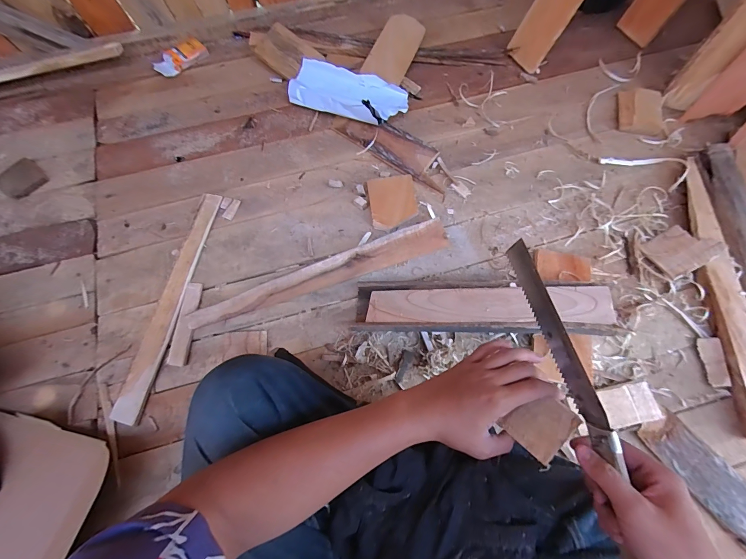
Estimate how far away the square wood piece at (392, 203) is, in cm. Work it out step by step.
Opposite edges: (381, 178), (390, 230)
Physical size ≈ 10.9 cm
Apparent size = √((390 - 381)² + (230 - 178)²) = 53 px
Focal length ≈ 340 px
Distance from the camera = focal length · physical size / apparent size = 340 · 10.9 / 53 = 69.9 cm
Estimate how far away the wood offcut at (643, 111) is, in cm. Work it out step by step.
Opposite edges: (640, 87), (640, 134)
Physical size ≈ 10.5 cm
Apparent size = 134 - 87 = 47 px
Distance from the camera = focal length · physical size / apparent size = 340 · 10.5 / 47 = 76.0 cm
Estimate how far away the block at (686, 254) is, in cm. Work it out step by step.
Opposite edges: (639, 250), (722, 247)
Physical size ≈ 15.2 cm
Apparent size = √((722 - 639)² + (250 - 247)²) = 83 px
Distance from the camera = focal length · physical size / apparent size = 340 · 15.2 / 83 = 62.3 cm
